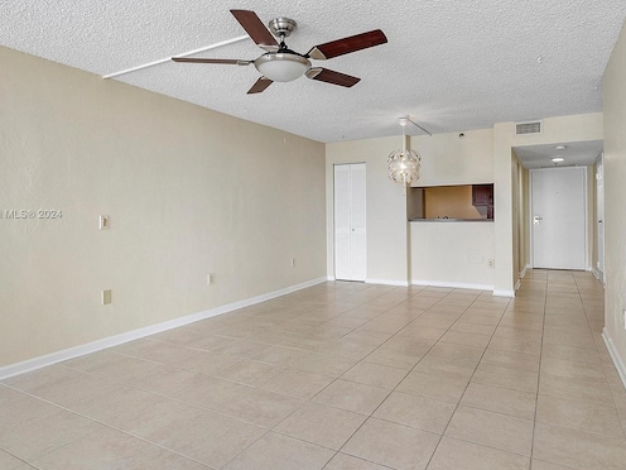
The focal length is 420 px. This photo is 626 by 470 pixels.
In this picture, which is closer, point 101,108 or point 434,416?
point 434,416

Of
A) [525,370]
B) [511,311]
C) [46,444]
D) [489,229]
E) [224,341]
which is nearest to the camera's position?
[46,444]

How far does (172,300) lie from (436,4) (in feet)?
11.9

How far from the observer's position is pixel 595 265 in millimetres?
7924

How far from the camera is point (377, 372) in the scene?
3.14m

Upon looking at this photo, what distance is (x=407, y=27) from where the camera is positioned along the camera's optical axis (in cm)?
277

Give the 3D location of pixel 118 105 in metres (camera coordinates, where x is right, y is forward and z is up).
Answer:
(-1.83, 3.83, 1.22)

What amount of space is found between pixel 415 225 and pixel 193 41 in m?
4.84

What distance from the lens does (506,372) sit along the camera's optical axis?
123 inches

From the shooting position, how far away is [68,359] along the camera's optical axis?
347 cm

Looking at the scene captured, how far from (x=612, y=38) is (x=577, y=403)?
2510 mm

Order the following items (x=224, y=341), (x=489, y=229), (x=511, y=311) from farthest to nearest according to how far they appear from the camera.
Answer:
(x=489, y=229), (x=511, y=311), (x=224, y=341)

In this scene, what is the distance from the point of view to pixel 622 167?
2891 millimetres

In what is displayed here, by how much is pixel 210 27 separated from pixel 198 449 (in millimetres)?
2519

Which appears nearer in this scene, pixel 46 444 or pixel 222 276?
pixel 46 444

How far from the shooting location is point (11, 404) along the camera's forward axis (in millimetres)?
2654

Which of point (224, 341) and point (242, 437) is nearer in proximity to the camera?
point (242, 437)

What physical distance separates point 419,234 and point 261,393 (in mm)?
4643

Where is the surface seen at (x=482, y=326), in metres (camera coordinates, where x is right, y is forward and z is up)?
(1.73, 4.36, -0.93)

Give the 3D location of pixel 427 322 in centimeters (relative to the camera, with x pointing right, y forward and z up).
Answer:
(121, 453, -93)

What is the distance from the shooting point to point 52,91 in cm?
331

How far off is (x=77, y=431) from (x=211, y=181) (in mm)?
3095

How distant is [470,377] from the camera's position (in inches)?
119
